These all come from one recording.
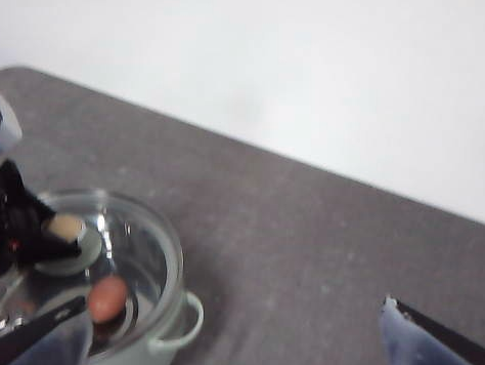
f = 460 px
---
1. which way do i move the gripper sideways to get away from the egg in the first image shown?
right
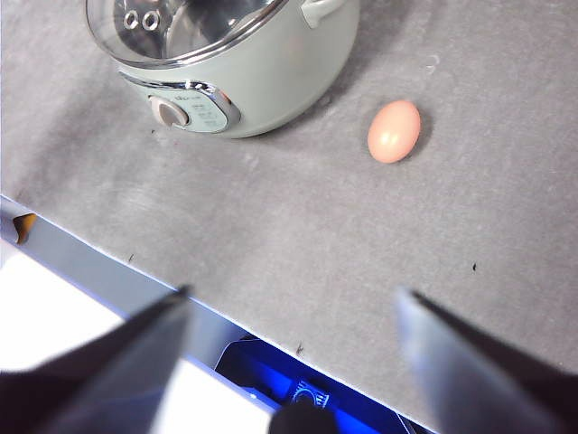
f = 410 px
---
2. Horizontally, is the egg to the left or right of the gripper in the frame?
right
